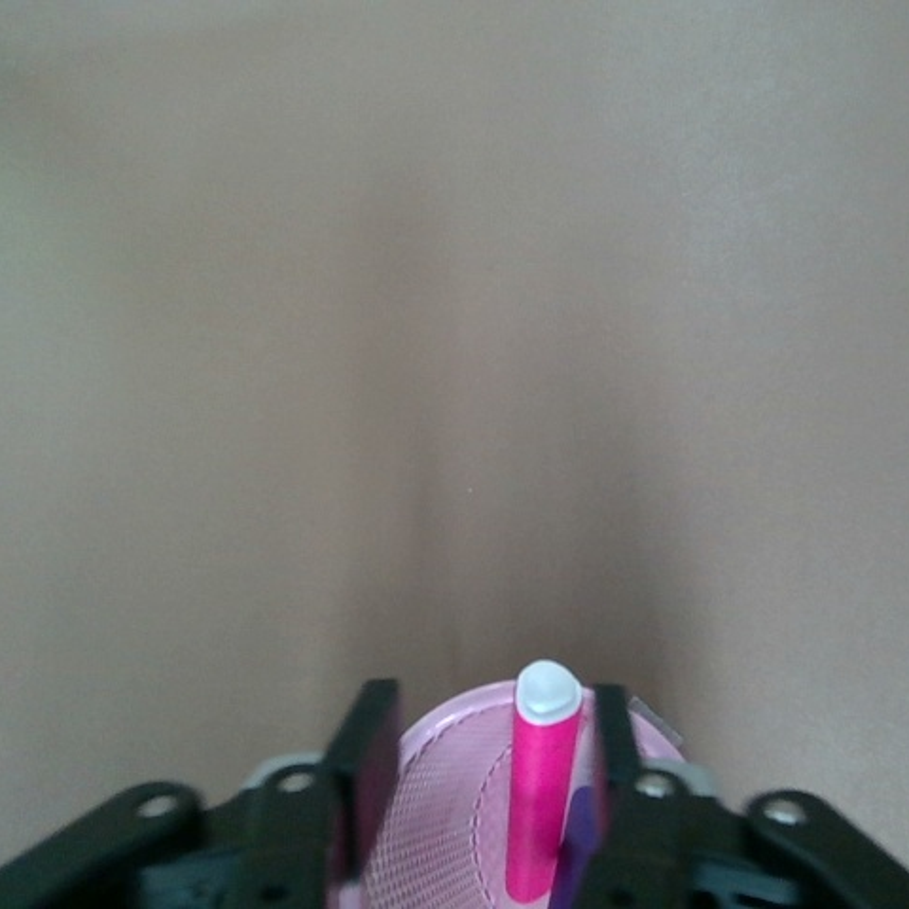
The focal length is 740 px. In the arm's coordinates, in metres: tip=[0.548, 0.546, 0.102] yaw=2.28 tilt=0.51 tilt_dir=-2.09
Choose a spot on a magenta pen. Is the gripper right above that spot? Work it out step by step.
Magenta pen: pixel (548, 690)
Going straight down, the gripper lands at: (504, 724)
Offset right in the picture ≈ 0.013 m
Offset up in the picture ≈ 0.007 m
Picture right, in the arm's axes = (cos(yaw), sin(yaw)) = (cos(2.28), sin(2.28)) = (-0.651, 0.759)
Picture up, in the arm's axes = (-sin(yaw), cos(yaw)) = (-0.759, -0.651)
Move = offset right × picture right + offset up × picture up = 0.013 × (-0.651, 0.759) + 0.007 × (-0.759, -0.651) = (-0.014, 0.005) m
New position = tip + move = (0.548, 0.546) + (-0.014, 0.005) = (0.534, 0.551) m
Distance to move = √((-0.014)² + 0.005²) = 0.015 m
Lined up (within 0.02 m)? 0.015 < 0.02, so yes
